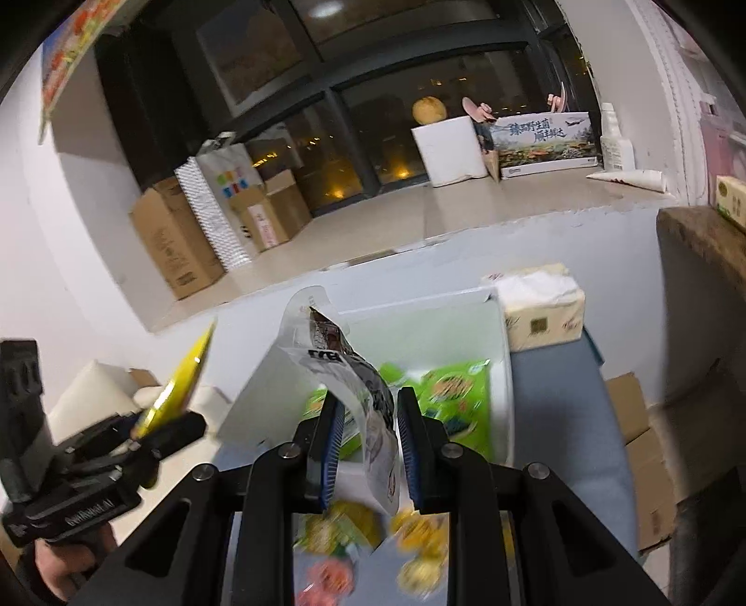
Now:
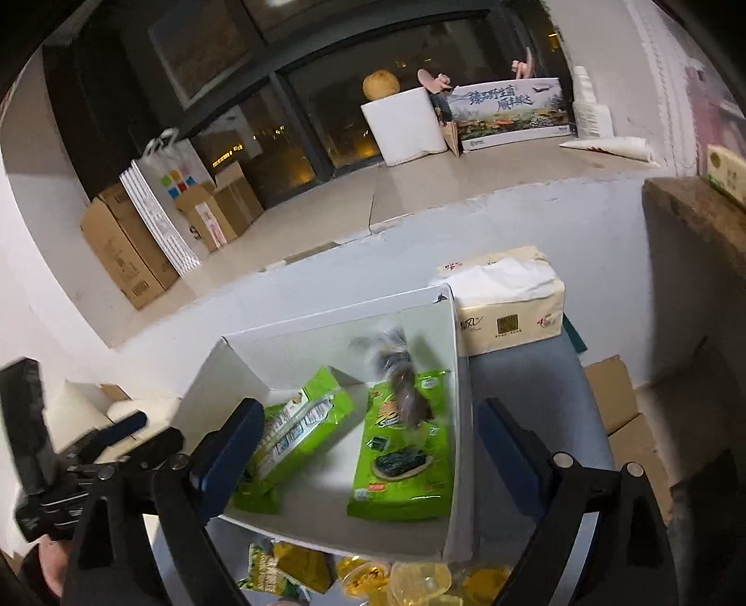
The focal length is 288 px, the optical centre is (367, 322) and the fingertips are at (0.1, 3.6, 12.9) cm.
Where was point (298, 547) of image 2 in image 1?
[353, 506]
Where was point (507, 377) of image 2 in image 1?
[538, 371]
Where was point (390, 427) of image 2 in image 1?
[440, 402]
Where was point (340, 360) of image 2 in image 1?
[398, 346]
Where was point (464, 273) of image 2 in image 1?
[506, 281]
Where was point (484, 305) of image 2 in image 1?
[521, 308]
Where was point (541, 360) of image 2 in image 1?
[565, 359]
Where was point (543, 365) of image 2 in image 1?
[566, 364]
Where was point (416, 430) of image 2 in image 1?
[462, 405]
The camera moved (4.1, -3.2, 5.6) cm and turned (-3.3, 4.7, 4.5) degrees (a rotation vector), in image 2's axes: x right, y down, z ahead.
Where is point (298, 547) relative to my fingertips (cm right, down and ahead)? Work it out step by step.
In image 1: (353, 506)
Lens distortion: too large to triangulate
Depth: about 18.6 cm
Right of the camera: about -6.0 cm
Down from the camera: about 19.4 cm
Offset = (right, down, depth) - fingertips = (-6.0, 19.4, 18.6) - (0.1, 3.6, 12.9) = (-6.1, 15.8, 5.7) cm
Would closing now pinch that exact spot? no
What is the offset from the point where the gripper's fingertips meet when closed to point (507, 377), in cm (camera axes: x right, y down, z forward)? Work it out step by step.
In image 1: (538, 371)
Lens distortion: large, but it mostly cancels out here
With the camera's turn undone = (538, 371) rotated by (3.3, -4.7, -4.5) degrees = (509, 340)
Disparity in y = 340 - 377 = -37 px
Pixels from centre = 340 - 322 = 18 px
Depth = (focal length * move down - pixels from centre * move ahead) / disparity = (288 * (-3.2) - 18 * 5.6) / (-37) = (-921.6 - 100.8) / (-37) = -1022.4 / (-37) = 27.6 cm
Right of the camera: about 14.9 cm
Down from the camera: about 5.8 cm
Offset = (right, down, depth) - fingertips = (14.9, 5.8, 27.6) - (0.1, 3.6, 12.9) = (14.8, 2.2, 14.7) cm
Would closing now pinch that exact spot? no
